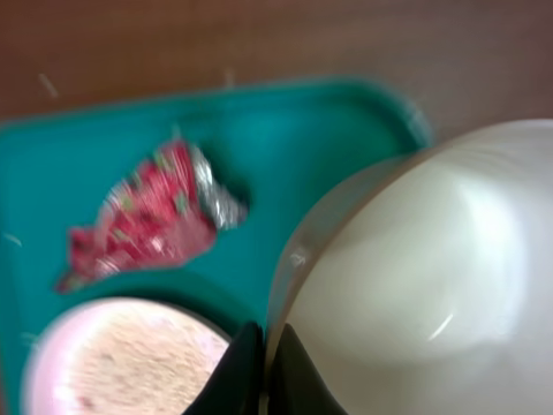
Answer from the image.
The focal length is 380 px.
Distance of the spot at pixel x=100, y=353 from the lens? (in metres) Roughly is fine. 0.25
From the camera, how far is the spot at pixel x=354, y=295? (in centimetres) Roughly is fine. 13
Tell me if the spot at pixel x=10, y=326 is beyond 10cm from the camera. yes
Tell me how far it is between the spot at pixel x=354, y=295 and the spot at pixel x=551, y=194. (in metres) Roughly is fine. 0.07
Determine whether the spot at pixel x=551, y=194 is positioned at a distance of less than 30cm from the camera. yes
